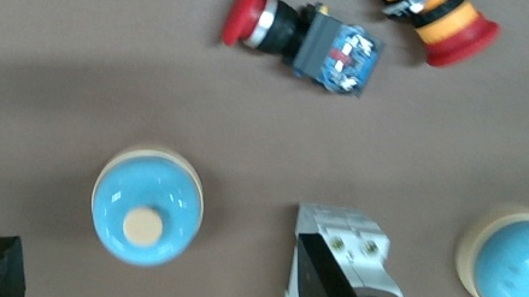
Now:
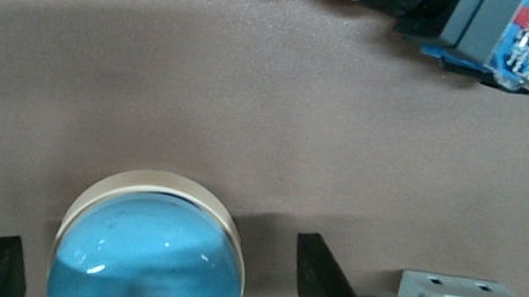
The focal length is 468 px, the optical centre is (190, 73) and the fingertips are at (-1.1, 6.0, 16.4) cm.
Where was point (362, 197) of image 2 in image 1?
[271, 158]
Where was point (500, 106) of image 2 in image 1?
[347, 103]
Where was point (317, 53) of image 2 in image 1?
[241, 77]
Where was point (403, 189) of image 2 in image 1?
[295, 153]
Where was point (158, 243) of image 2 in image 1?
[153, 179]
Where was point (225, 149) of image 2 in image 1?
[191, 132]
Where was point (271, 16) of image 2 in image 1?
[214, 56]
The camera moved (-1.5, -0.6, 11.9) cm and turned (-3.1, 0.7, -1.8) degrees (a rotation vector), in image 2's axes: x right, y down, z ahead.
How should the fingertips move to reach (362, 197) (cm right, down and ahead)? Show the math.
Same point in image 1: (271, 158)
Lens distortion: small
Corrected for the turn = (271, 158) rotated by (3.1, -0.7, 1.8) degrees = (262, 134)
Disparity in x = 262 − 362 = -100 px
Pixels from centre = 262 − 190 = 72 px
Depth = (focal length × move right − pixels from centre × move ahead) ÷ disparity = (468 × (-1.5) − 72 × 11.9) ÷ (-100) = (-702 − 856.8) ÷ (-100) = -1558.8 ÷ (-100) = 15.6 cm
Right of the camera = (x − centre x) × depth ÷ focal length = (362 − 190) × 15.6 ÷ 468 = 5.7 cm
Down from the camera = (y − centre y) × depth ÷ focal length = (197 − 73) × 15.6 ÷ 468 = 4.1 cm
From the fingertips = (right, down, depth) − fingertips = (5.7, 4.1, 15.6) − (-1.1, 6.0, 16.4) = (6.8, -1.9, -0.8) cm
Between the fingers? no
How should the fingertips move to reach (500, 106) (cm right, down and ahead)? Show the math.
Same point in image 1: (347, 103)
Lens distortion: small
Corrected for the turn = (347, 103) rotated by (3.1, -0.7, 1.8) degrees = (340, 82)
Disparity in x = 340 − 500 = -160 px
Pixels from centre = 340 − 190 = 150 px
Depth = (focal length × move right − pixels from centre × move ahead) ÷ disparity = (468 × (-1.5) − 150 × 11.9) ÷ (-160) = (-702 − 1785) ÷ (-160) = -2487 ÷ (-160) = 15.5 cm
Right of the camera = (x − centre x) × depth ÷ focal length = (500 − 190) × 15.5 ÷ 468 = 10.3 cm
Down from the camera = (y − centre y) × depth ÷ focal length = (106 − 73) × 15.5 ÷ 468 = 1.1 cm
From the fingertips = (right, down, depth) − fingertips = (10.3, 1.1, 15.5) − (-1.1, 6.0, 16.4) = (11.4, -4.9, -0.9) cm
Between the fingers? no
